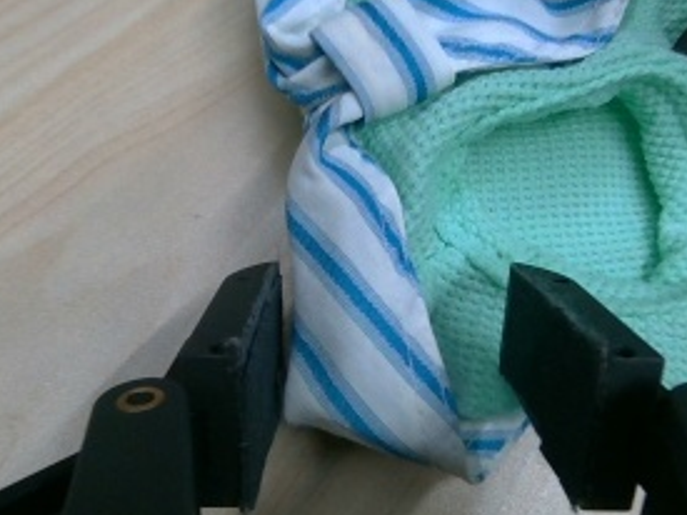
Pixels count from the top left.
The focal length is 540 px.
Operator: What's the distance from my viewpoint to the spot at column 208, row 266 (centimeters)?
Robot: roughly 11.9 centimetres
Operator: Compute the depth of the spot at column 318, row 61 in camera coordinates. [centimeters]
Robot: roughly 10.2 centimetres
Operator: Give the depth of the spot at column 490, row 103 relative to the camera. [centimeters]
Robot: roughly 11.4 centimetres
